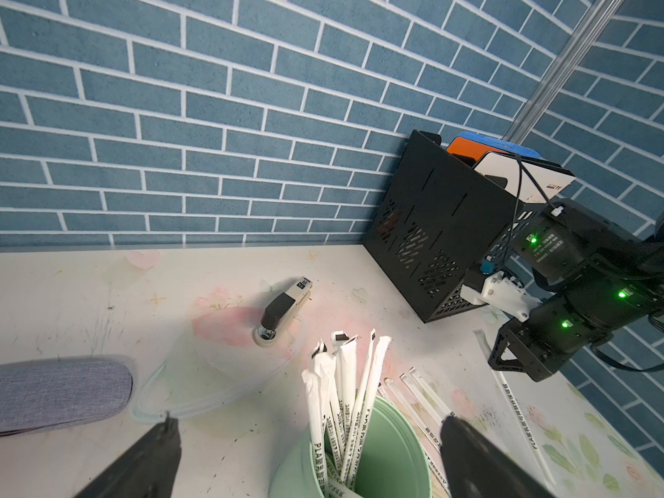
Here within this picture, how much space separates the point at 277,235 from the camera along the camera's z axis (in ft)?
2.071

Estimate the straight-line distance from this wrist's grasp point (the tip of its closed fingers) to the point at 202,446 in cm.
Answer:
29.8

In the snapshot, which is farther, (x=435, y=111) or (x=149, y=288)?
(x=435, y=111)

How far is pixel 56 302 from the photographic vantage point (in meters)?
0.354

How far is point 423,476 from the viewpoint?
21.7cm

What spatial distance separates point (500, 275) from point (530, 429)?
30.0cm

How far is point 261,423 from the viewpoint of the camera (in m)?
0.342

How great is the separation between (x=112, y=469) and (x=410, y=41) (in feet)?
1.980

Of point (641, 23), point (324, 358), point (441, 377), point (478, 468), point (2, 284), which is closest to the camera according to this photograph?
point (478, 468)

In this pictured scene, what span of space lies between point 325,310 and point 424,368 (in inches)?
7.97

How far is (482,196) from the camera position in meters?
0.473

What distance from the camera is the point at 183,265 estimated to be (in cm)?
47.8

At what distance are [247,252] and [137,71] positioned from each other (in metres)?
0.317

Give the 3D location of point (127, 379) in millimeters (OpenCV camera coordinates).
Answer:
(-248, 148, 309)

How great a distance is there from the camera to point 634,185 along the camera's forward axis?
591 millimetres

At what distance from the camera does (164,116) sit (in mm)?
400

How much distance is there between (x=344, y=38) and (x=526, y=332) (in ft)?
1.511

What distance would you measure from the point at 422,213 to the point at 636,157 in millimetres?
405

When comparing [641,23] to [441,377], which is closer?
[441,377]

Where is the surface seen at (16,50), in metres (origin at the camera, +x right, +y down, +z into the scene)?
(-0.358, -0.211, 0.301)

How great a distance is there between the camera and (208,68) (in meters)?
0.392

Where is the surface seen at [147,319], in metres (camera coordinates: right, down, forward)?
(-0.272, 0.098, 0.384)

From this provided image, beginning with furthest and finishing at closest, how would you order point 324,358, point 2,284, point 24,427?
point 2,284 → point 24,427 → point 324,358

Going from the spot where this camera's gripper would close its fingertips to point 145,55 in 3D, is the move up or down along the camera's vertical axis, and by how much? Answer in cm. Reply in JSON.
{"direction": "up", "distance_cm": 28.7}

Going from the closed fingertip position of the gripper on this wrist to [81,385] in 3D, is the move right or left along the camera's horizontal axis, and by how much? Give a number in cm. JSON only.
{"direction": "left", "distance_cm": 27.4}

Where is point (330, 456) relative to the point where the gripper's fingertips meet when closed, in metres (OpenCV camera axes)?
(0.007, 0.103, 0.129)

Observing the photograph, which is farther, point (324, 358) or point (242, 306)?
point (242, 306)
